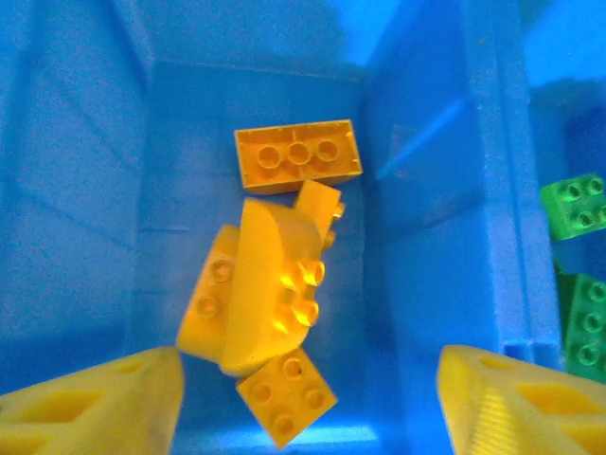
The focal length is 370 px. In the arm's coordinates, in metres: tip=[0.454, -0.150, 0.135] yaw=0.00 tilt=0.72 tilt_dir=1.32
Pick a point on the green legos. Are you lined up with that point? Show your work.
Green legos: pixel (573, 204)
Where the gripper would land if lowered straight down: (284, 351)
Error right in the image ≈ 0.163 m
Error up in the image ≈ 0.071 m
Image right, in the arm's axes = (cos(yaw), sin(yaw)) = (cos(0.00), sin(0.00)) = (1.000, 0.000)
Image up, in the arm's axes = (-sin(yaw), cos(yaw)) = (0.000, 1.000)
Move = error right × image right + error up × image up = 0.163 × (1.000, 0.000) + 0.071 × (0.000, 1.000) = (0.163, 0.071) m
Target = tip + move = (0.454, -0.150) + (0.163, 0.071) = (0.617, -0.079) m
Length of the move = √(0.163² + 0.071²) = 0.178 m
Lined up (within 0.02 m)? 0.178 ≥ 0.02, so no
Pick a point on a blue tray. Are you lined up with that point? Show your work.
Blue tray: pixel (454, 190)
Where the gripper would land if lowered straight down: (284, 351)
Error right in the image ≈ 0.055 m
Error up in the image ≈ 0.054 m
Image right, in the arm's axes = (cos(yaw), sin(yaw)) = (cos(0.00), sin(0.00)) = (1.000, 0.000)
Image up, in the arm's axes = (-sin(yaw), cos(yaw)) = (0.000, 1.000)
Move = error right × image right + error up × image up = 0.055 × (1.000, 0.000) + 0.054 × (0.000, 1.000) = (0.055, 0.054) m
Target = tip + move = (0.454, -0.150) + (0.055, 0.054) = (0.509, -0.096) m
Length of the move = √(0.055² + 0.054²) = 0.077 m
Lined up (within 0.02 m)? 0.077 ≥ 0.02, so no
